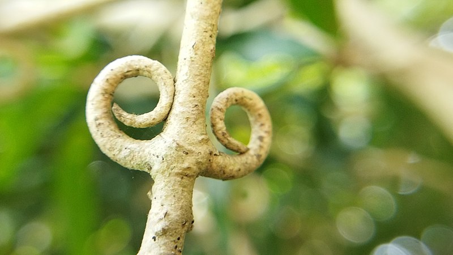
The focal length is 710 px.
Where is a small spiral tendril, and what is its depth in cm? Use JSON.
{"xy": [253, 118], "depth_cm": 14.4}
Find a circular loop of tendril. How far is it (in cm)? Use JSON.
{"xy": [144, 71], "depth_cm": 12.8}
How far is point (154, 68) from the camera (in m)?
0.127
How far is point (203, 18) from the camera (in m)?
0.126
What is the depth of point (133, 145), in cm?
12.4
